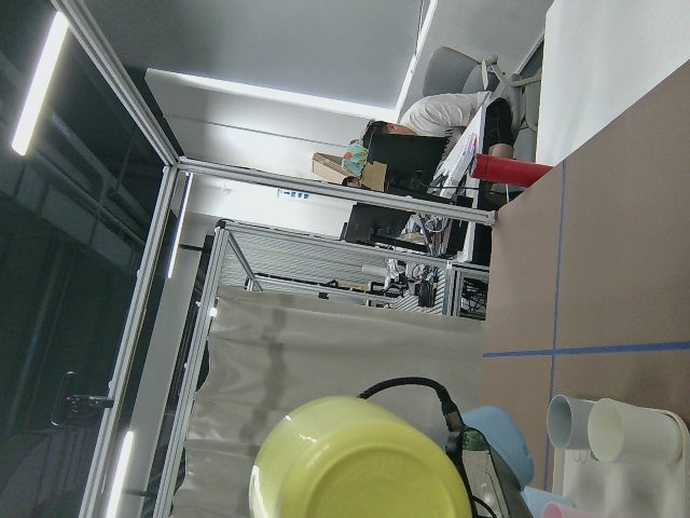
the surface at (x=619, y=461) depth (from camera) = 59.3 centimeters
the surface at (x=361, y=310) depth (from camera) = 192.2 centimeters
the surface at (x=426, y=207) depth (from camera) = 138.4 centimeters
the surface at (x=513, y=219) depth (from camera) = 127.5 centimeters
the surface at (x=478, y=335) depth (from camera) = 190.9 centimeters
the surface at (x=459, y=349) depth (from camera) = 189.7 centimeters
